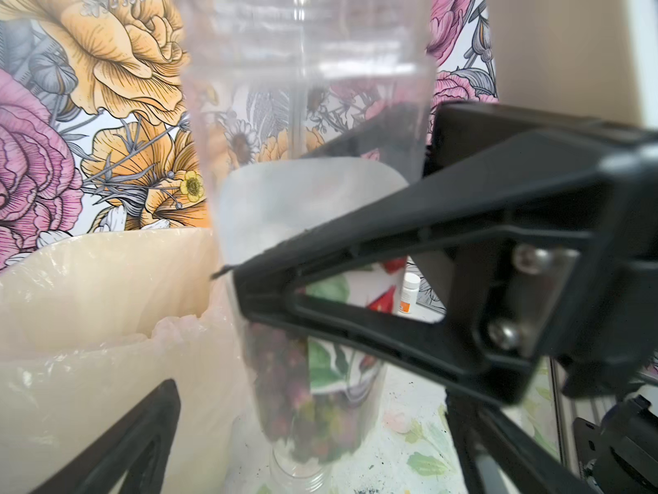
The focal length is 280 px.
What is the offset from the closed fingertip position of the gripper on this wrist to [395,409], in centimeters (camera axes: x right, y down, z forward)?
(11.2, 20.1, 37.0)

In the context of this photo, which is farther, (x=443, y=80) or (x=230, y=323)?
(x=443, y=80)

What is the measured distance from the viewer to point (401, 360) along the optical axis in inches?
3.06

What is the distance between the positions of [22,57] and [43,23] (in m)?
0.054

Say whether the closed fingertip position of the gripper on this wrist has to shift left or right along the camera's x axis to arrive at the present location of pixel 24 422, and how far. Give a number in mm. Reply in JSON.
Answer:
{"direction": "left", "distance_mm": 193}

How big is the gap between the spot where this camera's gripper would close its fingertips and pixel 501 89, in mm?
122

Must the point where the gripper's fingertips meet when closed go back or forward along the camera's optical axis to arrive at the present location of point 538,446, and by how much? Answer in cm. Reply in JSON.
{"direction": "back", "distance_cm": 2.8}

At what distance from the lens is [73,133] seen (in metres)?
0.410

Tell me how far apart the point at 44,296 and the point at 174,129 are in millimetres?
380

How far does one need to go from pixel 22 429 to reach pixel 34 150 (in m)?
0.392

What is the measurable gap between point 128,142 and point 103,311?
29.3 cm

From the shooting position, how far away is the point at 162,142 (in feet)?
1.736

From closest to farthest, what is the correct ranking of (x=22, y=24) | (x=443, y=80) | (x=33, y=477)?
(x=33, y=477)
(x=22, y=24)
(x=443, y=80)

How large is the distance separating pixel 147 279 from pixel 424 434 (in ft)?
1.503

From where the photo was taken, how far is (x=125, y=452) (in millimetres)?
68

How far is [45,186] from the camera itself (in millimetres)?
400

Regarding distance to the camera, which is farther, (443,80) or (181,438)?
(443,80)

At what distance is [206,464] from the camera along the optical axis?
292mm

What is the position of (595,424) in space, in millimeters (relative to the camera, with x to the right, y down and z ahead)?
(353, 220, 392)

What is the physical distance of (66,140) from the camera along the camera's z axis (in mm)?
406

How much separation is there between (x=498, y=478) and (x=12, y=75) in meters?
0.601

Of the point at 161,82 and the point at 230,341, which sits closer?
the point at 230,341

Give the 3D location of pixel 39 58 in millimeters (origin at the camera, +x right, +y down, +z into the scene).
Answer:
(-402, -245, 358)

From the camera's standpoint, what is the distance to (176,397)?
94mm

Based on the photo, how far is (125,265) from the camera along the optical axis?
1.158ft

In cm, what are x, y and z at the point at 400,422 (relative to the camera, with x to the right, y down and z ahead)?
(11.1, 25.8, 44.9)

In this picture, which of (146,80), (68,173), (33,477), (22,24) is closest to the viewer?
(33,477)
